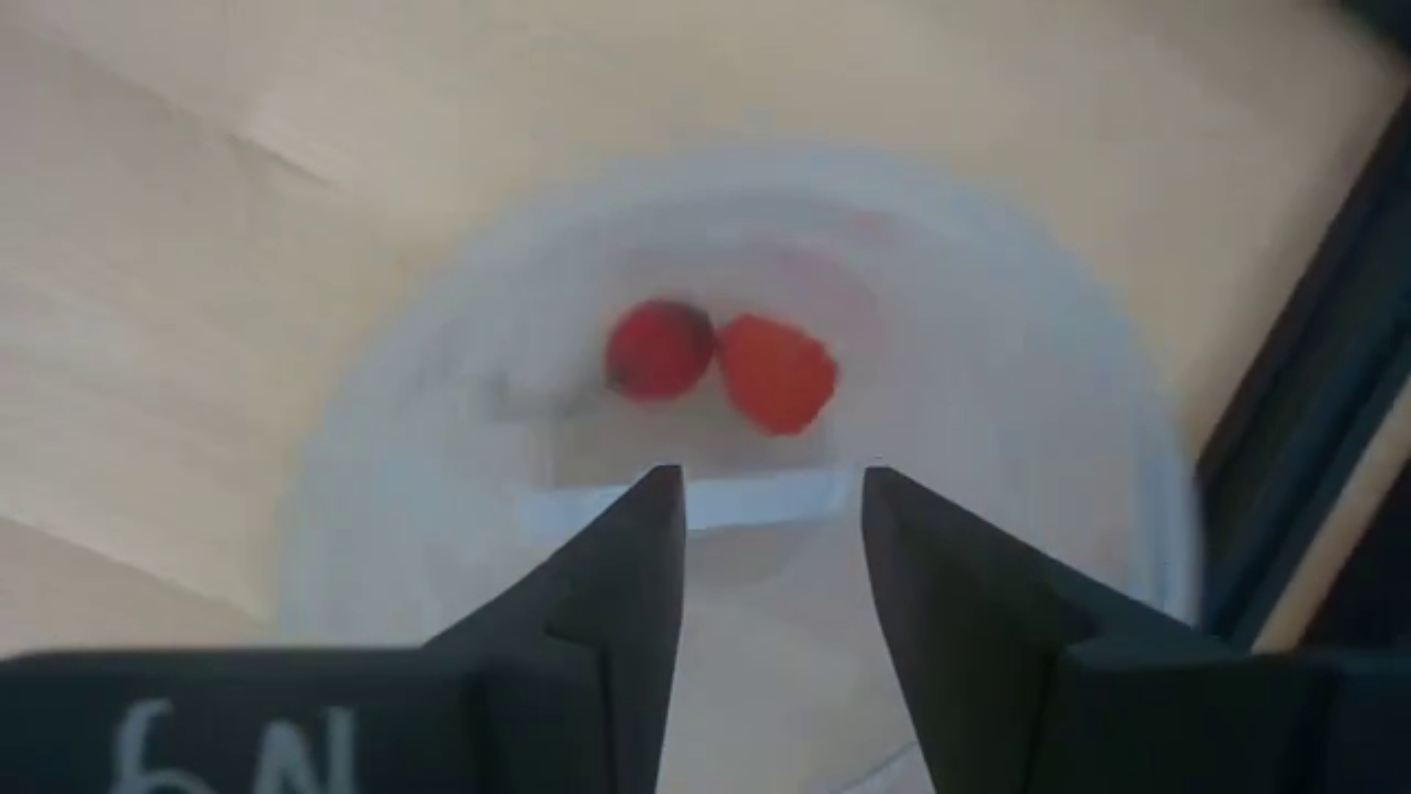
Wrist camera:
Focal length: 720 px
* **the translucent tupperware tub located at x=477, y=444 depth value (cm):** 15.4
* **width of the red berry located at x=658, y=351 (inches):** 0.9
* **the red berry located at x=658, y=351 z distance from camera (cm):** 15.4
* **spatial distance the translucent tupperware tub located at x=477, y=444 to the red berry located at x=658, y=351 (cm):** 4.4
